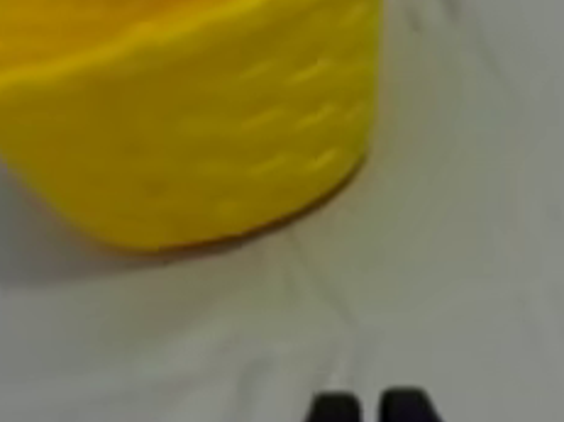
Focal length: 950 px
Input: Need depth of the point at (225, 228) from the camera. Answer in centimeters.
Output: Approximately 41.1 cm.
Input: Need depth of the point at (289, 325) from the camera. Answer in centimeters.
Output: Approximately 38.1 cm.
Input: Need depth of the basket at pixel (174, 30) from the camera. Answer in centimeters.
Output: Approximately 32.9 cm.
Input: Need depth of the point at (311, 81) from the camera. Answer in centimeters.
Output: Approximately 36.8 cm.
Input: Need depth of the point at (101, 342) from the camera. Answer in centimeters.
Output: Approximately 40.5 cm.
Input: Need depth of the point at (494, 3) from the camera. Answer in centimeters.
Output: Approximately 49.6 cm.
